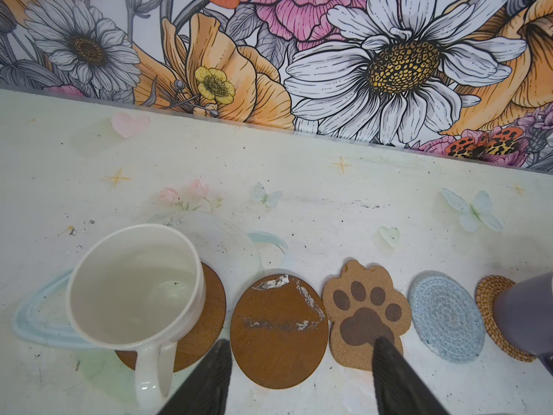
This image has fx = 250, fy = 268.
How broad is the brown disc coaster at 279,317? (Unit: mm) Roughly 106 millimetres
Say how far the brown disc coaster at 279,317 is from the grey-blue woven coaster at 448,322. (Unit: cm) Roughly 22.2 centimetres
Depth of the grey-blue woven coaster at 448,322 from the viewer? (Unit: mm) Roughly 322 millimetres
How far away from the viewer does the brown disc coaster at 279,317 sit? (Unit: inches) Roughly 10.8 inches
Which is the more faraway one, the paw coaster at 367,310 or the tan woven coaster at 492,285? The tan woven coaster
